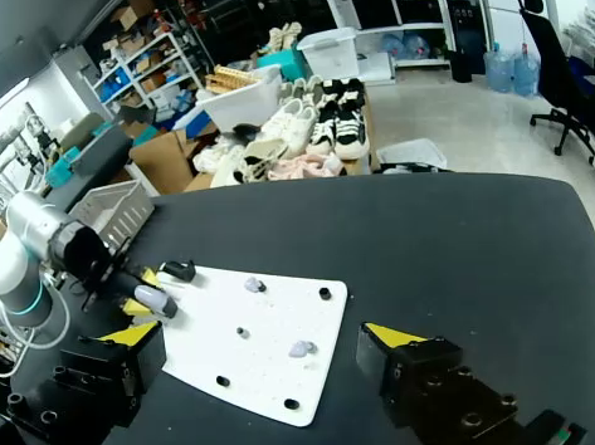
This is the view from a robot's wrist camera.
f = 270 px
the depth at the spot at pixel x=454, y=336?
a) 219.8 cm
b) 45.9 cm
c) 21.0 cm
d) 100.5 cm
c)
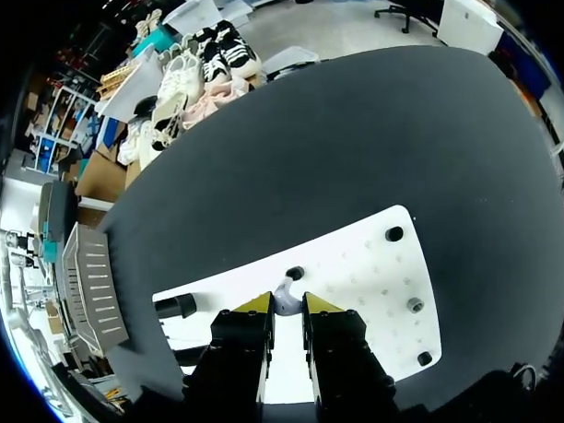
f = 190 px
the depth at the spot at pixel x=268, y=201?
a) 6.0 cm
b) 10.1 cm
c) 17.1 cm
c)
